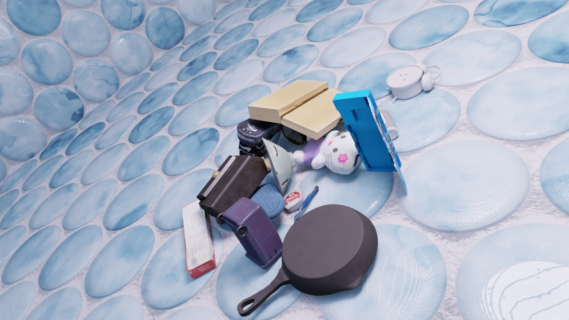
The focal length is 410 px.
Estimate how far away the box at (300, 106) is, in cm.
122.0
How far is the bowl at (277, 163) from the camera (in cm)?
113.8
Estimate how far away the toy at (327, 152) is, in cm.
112.4
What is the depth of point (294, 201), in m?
1.095
